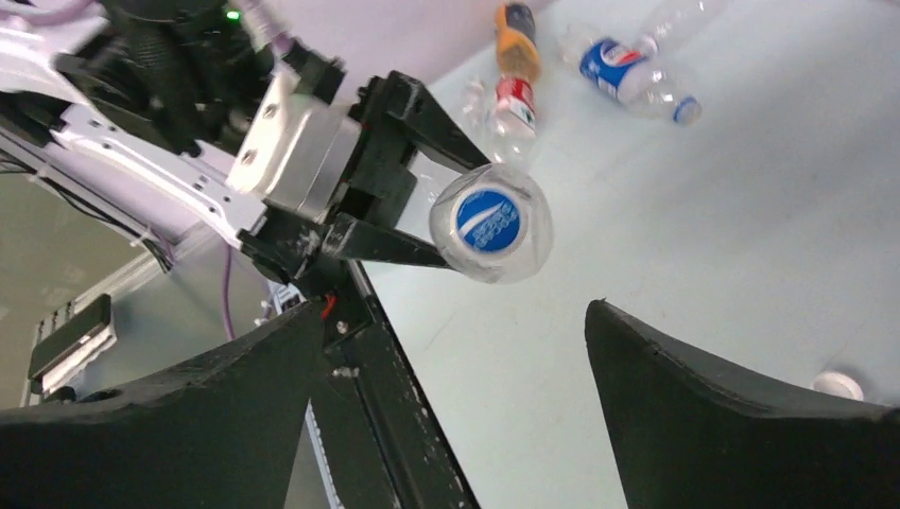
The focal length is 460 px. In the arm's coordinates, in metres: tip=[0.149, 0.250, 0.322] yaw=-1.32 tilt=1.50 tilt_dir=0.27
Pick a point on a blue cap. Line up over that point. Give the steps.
Blue cap: pixel (487, 220)
Going straight down, the gripper lands at: (591, 473)
Gap right in the picture ≈ 0.014 m (as if seen from straight overhead; perspective puts the point's pixel left of the landing spot)
Gap up in the picture ≈ 0.037 m
Picture right, in the arm's axes = (cos(yaw), sin(yaw)) = (cos(-1.32), sin(-1.32)) = (0.248, -0.969)
Picture up, in the arm's axes = (-sin(yaw), cos(yaw)) = (0.969, 0.248)
Move = gap right * picture right + gap up * picture up = 0.014 * (0.248, -0.969) + 0.037 * (0.969, 0.248) = (0.039, -0.004) m
New position = tip + move = (0.149, 0.250) + (0.039, -0.004) = (0.188, 0.246) m
Length of the move = sqrt(0.039^2 + (-0.004)^2) = 0.039 m
Lined up before the move (within 0.02 m)? 0.039 >= 0.02, so no
